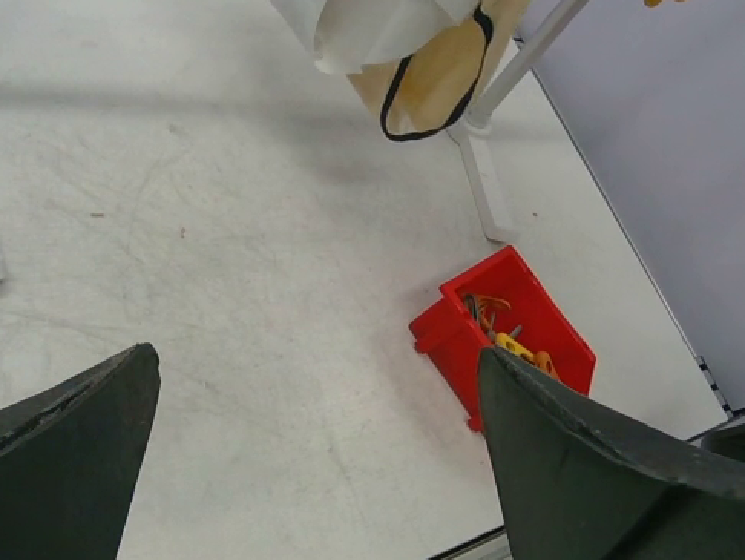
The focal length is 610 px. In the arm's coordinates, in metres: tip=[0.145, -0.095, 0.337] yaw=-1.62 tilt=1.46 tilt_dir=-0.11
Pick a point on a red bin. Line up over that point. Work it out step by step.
Red bin: pixel (446, 333)
Going straight down, the gripper lands at: (114, 543)
Gap right in the image ≈ 0.249 m
Gap up in the image ≈ 0.194 m
Image right, in the arm's axes = (cos(yaw), sin(yaw)) = (cos(-1.62), sin(-1.62)) = (-0.049, -0.999)
Image up, in the arm's axes = (-sin(yaw), cos(yaw)) = (0.999, -0.049)
Move = gap right × image right + gap up × image up = 0.249 × (-0.049, -0.999) + 0.194 × (0.999, -0.049) = (0.182, -0.258) m
Goal = tip + move = (0.145, -0.095) + (0.182, -0.258) = (0.327, -0.353) m
Distance to move = √(0.182² + (-0.258)²) = 0.316 m
Lined up already (within 0.02 m)? 0.316 ≥ 0.02, so no
